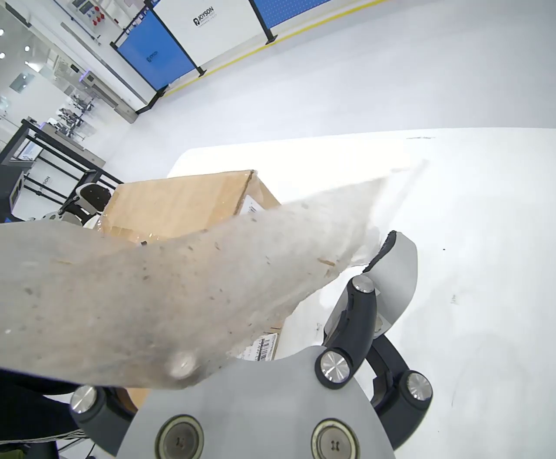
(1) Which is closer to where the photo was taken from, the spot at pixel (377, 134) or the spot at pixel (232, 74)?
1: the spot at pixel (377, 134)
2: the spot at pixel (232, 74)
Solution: 1
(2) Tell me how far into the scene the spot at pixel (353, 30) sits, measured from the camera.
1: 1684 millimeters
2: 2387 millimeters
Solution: 1
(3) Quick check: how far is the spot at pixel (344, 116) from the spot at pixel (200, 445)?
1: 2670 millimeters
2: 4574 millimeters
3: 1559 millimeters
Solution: 3
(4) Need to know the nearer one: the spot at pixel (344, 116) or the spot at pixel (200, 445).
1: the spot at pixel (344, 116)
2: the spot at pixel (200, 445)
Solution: 2
